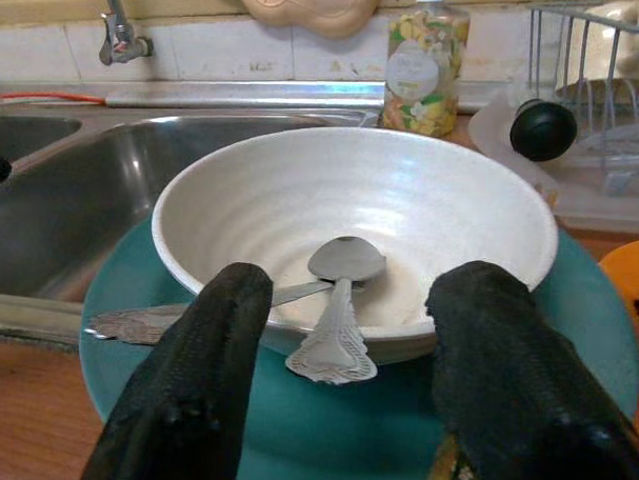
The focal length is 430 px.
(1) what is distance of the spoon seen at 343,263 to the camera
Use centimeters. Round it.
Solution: 21cm
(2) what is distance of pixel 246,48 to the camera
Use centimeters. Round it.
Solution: 59cm
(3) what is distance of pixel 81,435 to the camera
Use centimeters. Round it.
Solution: 17cm
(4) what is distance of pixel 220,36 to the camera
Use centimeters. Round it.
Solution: 59cm
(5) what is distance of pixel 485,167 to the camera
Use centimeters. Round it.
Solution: 21cm
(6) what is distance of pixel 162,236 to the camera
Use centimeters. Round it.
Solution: 15cm
